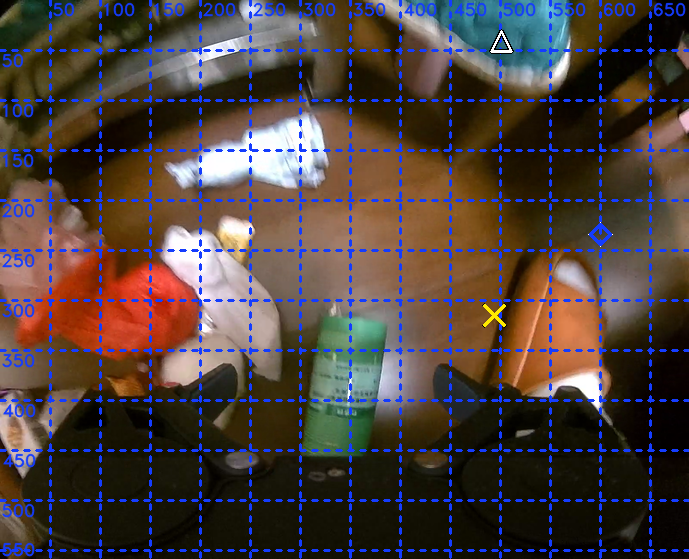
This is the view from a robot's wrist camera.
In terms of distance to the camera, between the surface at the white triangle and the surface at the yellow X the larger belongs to the surface at the yellow X.
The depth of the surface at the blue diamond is 0.307 m.
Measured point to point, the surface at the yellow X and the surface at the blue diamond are 0.219 m apart.
